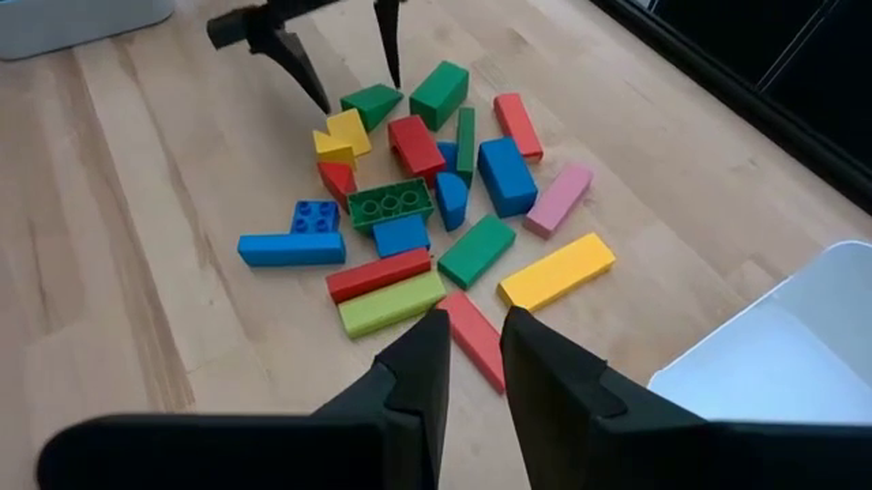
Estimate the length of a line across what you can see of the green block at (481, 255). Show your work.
True size ≈ 3.1 cm
Endpoints: (463, 237), (491, 265)
Apparent size = √((491 - 463)² + (265 - 237)²) = 40 px
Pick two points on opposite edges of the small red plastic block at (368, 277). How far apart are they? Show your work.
True size ≈ 7.5 cm
Endpoints: (329, 291), (430, 257)
Apparent size = √((430 - 329)² + (291 - 257)²) = 107 px
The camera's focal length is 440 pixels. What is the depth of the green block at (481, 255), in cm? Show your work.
Depth = focal length · true size / apparent size = 440 · 3.1 / 40 = 34.1 cm
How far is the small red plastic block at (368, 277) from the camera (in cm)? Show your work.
Depth = focal length · true size / apparent size = 440 · 7.5 / 107 = 30.8 cm
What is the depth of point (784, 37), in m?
1.228
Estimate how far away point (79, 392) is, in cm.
29.4
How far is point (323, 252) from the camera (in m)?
0.330
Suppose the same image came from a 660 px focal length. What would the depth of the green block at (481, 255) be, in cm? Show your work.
Depth = focal length · true size / apparent size = 660 · 3.1 / 40 = 51.1 cm
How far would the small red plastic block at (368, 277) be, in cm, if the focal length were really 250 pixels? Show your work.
Depth = focal length · true size / apparent size = 250 · 7.5 / 107 = 17.5 cm
